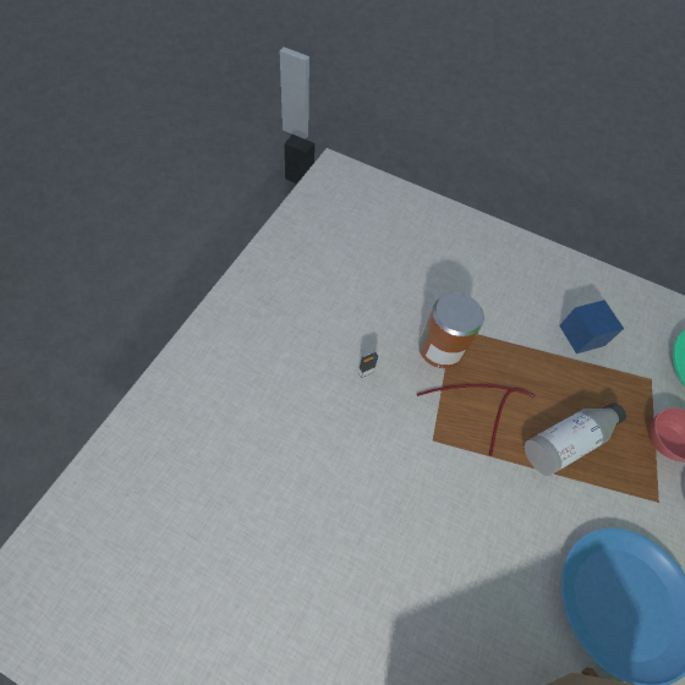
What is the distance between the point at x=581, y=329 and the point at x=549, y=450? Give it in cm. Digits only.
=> 22.7
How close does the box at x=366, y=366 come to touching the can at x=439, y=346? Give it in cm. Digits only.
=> 8.2
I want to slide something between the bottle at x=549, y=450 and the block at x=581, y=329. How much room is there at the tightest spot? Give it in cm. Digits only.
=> 9.9
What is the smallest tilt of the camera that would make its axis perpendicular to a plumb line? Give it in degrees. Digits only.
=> 60
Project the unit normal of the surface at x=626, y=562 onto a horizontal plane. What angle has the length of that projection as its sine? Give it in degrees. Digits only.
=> 0
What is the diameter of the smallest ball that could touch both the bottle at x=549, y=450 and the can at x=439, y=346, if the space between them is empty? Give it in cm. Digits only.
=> 15.2
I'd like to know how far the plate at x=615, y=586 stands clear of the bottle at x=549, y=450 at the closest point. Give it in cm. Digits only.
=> 8.4
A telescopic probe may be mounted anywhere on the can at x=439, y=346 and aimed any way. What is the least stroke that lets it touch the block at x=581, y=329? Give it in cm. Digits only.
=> 17.9
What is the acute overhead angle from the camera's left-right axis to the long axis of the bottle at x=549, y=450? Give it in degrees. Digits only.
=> 28
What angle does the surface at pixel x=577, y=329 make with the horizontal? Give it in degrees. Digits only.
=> 90
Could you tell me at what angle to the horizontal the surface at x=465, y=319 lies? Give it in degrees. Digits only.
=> 0
